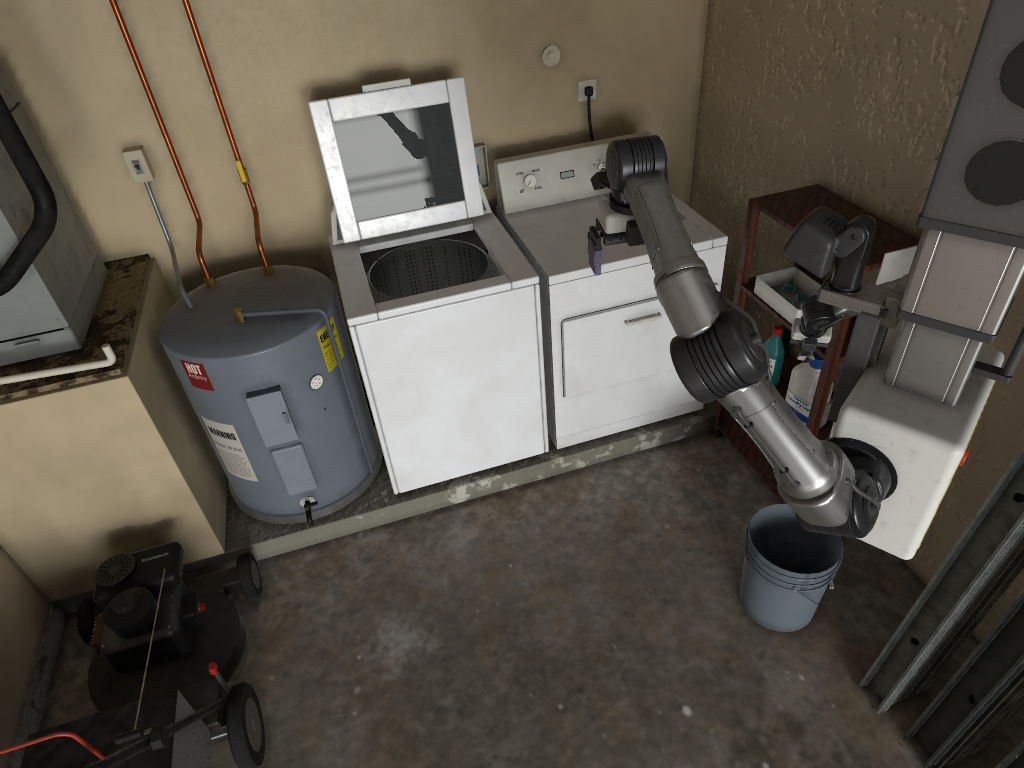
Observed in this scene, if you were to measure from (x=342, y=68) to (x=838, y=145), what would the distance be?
6.020ft

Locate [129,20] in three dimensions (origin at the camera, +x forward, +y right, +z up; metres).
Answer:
(2.292, -1.301, 1.236)

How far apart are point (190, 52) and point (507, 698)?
8.208 feet

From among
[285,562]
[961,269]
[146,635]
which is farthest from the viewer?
[285,562]

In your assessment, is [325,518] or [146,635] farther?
[325,518]

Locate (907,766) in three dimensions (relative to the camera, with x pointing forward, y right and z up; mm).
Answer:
(1996, 1172, -1133)

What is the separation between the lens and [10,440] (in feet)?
6.978

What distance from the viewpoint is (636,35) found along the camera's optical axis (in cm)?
283.6

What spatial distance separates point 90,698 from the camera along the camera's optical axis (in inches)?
87.79

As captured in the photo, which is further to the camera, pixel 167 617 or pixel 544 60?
pixel 544 60

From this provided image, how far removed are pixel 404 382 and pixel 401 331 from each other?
0.731 ft

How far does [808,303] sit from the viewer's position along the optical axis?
1714mm

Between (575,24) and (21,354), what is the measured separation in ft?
7.742

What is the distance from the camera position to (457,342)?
8.081 ft

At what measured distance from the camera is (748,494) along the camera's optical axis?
284.5cm

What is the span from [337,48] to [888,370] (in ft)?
7.478

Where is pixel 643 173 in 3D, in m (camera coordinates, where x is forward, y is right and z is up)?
(0.973, 0.190, 0.304)

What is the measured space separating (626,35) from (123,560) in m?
2.787

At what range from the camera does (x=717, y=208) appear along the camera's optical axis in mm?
3170

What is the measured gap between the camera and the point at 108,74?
2.363 meters

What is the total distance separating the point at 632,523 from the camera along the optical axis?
2772mm

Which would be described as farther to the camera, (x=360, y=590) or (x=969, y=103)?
(x=360, y=590)

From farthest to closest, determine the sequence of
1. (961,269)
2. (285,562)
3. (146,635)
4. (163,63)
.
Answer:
(285,562) > (163,63) > (146,635) > (961,269)
